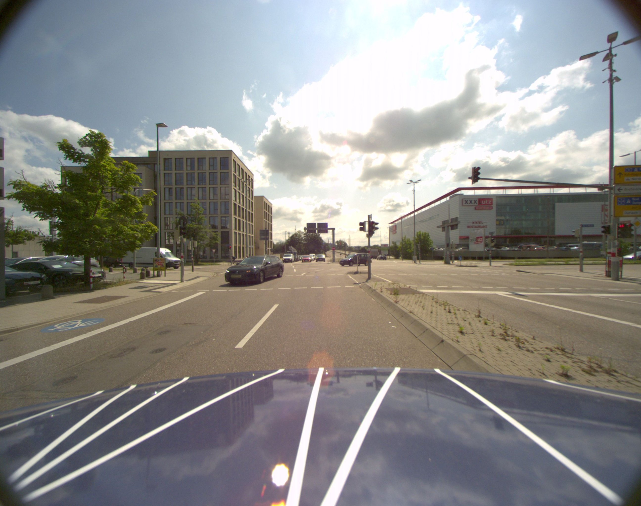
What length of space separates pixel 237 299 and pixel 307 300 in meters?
2.72

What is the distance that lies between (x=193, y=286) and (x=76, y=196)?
20.7 feet

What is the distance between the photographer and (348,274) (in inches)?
611

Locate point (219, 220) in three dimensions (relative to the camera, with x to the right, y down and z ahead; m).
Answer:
(-24.30, -8.41, 53.32)

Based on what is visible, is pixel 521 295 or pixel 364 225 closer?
pixel 521 295

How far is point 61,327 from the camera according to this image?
219 inches

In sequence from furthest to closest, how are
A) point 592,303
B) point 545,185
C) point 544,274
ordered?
1. point 544,274
2. point 545,185
3. point 592,303

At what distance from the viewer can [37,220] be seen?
9397mm

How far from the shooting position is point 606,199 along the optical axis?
12548mm

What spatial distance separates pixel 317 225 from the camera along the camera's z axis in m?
37.7

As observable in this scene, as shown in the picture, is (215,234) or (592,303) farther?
(215,234)

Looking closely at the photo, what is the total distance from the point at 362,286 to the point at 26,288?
46.3 feet

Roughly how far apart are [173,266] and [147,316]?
23619 mm

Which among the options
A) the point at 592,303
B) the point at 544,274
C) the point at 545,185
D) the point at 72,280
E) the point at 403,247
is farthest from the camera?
the point at 403,247

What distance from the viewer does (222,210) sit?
177 ft

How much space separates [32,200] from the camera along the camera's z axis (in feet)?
27.2

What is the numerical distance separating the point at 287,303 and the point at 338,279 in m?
6.52

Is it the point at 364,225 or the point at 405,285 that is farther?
the point at 364,225

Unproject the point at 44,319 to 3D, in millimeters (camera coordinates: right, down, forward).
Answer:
(-7470, 1730, 6056)

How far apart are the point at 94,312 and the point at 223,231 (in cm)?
5017

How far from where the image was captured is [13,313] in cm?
645

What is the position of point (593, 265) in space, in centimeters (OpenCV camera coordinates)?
(2751, 103, 2283)

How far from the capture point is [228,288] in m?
11.2
